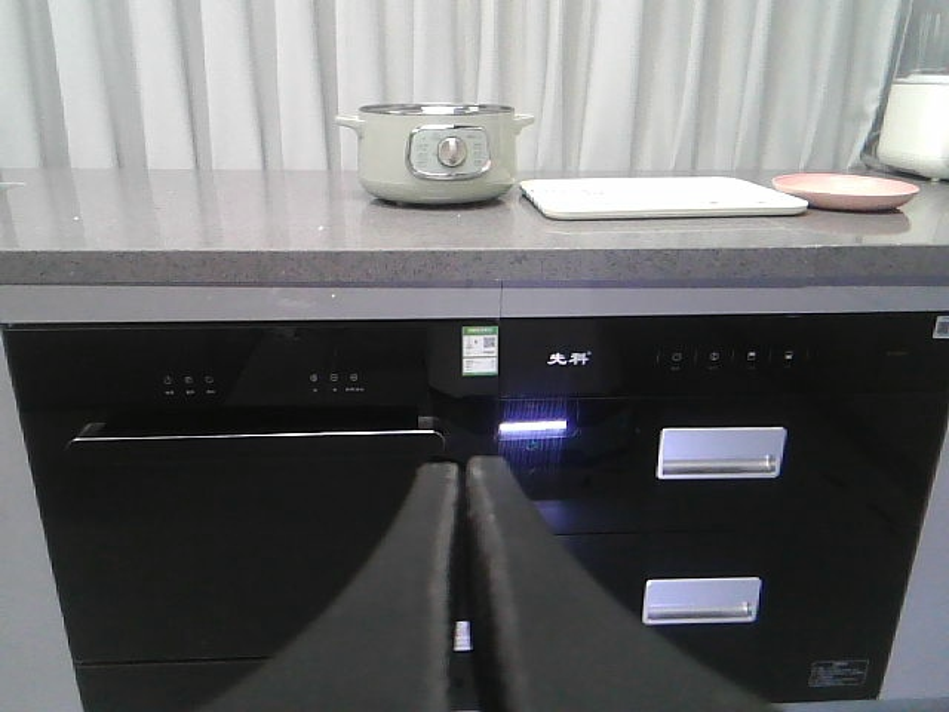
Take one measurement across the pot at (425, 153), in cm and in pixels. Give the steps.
Actual span: about 23.2 cm
Endpoints: (358, 153), (515, 153)
Span in the image = 515 - 358 = 157 px
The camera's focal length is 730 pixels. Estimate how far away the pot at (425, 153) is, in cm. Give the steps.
Depth = focal length * actual span / span in the image = 730 * 23.2 / 157 = 107.9 cm
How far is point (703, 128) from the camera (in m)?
1.45
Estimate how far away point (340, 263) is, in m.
0.85
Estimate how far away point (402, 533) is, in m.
0.09
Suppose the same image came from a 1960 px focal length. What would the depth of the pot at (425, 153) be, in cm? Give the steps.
Depth = focal length * actual span / span in the image = 1960 * 23.2 / 157 = 289.6 cm
